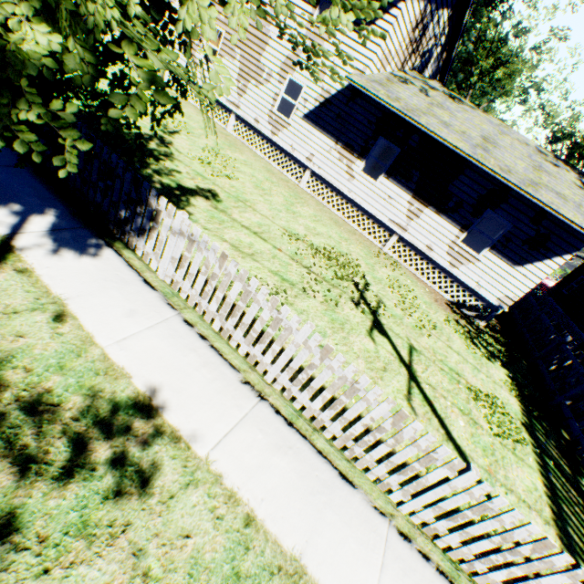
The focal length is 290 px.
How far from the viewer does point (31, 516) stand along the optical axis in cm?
226

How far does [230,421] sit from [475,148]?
11812 mm

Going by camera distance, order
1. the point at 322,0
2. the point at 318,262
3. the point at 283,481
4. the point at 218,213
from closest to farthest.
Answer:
the point at 283,481 → the point at 218,213 → the point at 318,262 → the point at 322,0

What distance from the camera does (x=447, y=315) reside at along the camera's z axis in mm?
10992

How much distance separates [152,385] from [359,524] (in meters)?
2.97

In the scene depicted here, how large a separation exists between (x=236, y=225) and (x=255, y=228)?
2.00 ft

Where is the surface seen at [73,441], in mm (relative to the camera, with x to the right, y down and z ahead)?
(-2033, 1388, 2717)

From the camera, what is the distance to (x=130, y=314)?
4.04m

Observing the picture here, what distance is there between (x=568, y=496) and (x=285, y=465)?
6.93 metres

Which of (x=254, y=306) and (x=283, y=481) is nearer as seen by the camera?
(x=283, y=481)

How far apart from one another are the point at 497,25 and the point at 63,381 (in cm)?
4832

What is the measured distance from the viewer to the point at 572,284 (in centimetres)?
2247

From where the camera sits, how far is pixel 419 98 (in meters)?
11.9

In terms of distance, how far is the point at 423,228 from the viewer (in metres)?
12.0

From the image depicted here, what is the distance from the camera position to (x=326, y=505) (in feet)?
11.3

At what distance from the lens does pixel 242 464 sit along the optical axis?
3320 mm

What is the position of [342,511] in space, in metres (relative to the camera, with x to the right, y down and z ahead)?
(0.61, 2.62, 3.49)

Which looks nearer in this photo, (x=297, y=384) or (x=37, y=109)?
(x=37, y=109)

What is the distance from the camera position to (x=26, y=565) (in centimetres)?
208

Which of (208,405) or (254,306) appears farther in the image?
(254,306)

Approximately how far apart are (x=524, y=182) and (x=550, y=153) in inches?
236

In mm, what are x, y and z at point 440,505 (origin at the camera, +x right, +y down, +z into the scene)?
(1844, 2649, 3631)

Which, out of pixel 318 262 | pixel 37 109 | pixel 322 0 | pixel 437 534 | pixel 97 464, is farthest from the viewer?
pixel 322 0
